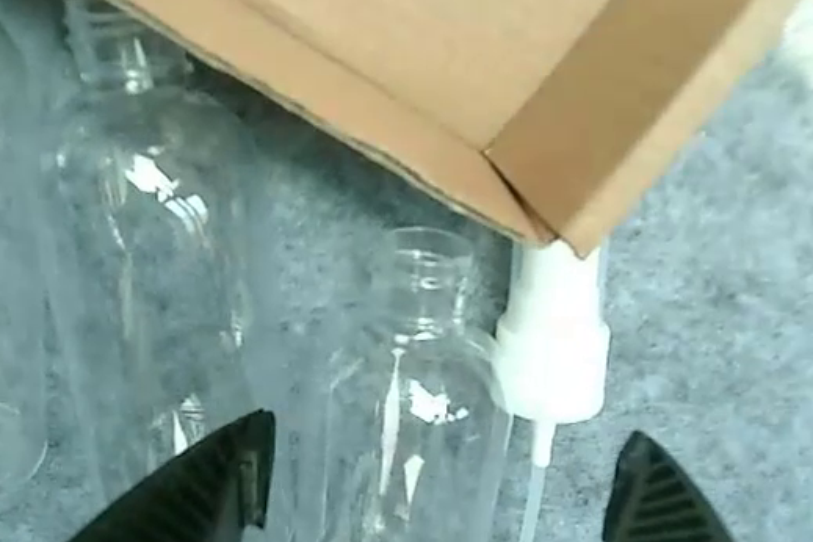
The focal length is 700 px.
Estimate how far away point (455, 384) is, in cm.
16.3
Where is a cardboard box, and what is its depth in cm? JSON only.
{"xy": [527, 72], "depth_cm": 13.2}
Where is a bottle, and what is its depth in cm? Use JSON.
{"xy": [401, 466], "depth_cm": 17.3}
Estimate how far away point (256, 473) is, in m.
0.11
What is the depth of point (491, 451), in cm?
17.0
